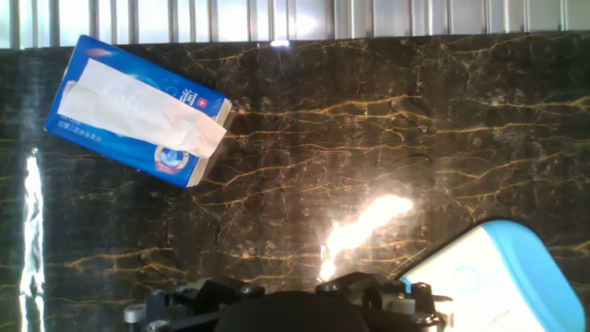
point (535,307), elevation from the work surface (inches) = 1.1
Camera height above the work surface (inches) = 16.5
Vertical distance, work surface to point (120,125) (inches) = 2.0
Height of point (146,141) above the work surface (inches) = 1.9
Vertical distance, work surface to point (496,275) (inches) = 1.0
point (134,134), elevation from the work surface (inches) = 2.0
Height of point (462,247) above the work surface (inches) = 0.6
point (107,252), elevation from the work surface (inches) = 0.0
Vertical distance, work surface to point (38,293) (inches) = 0.0
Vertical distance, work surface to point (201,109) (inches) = 1.9
